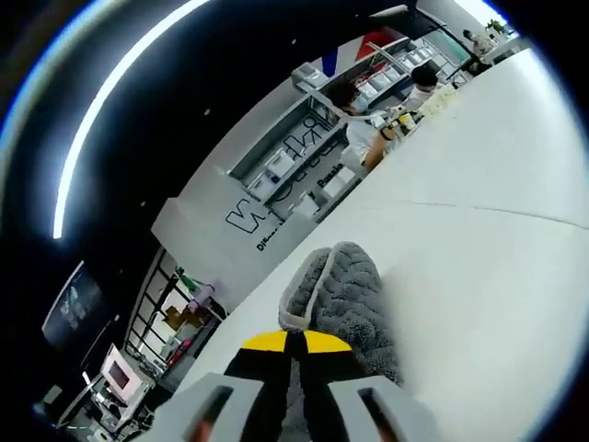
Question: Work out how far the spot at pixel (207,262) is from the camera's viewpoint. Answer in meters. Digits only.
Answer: 1.86

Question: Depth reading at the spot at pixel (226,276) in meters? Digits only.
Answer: 1.86

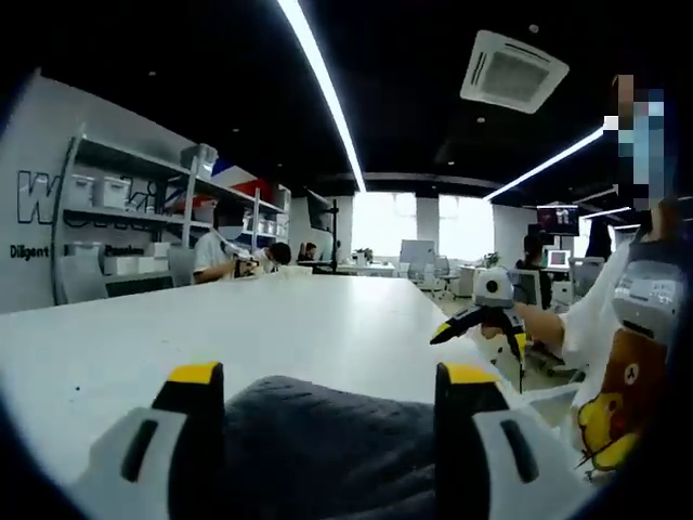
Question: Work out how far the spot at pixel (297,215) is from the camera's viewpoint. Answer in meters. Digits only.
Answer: 5.60

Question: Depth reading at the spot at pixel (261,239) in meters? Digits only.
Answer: 4.22

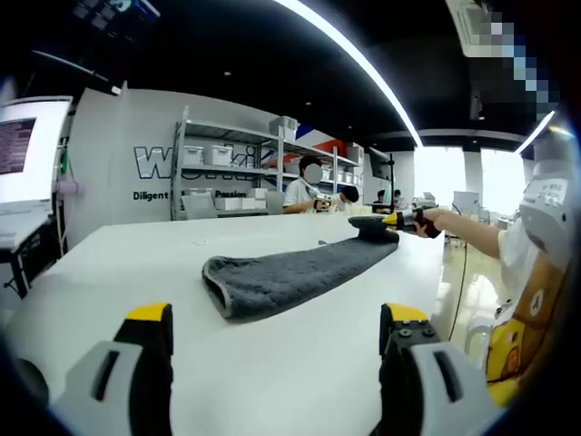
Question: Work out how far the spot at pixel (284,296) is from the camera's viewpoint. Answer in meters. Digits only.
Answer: 0.25

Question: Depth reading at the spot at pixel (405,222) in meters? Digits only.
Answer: 0.50

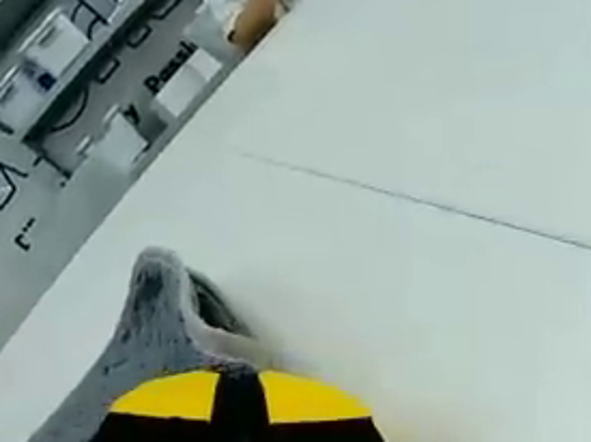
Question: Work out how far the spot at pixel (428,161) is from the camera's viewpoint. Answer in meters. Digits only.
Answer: 0.22

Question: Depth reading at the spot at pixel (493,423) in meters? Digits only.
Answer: 0.10

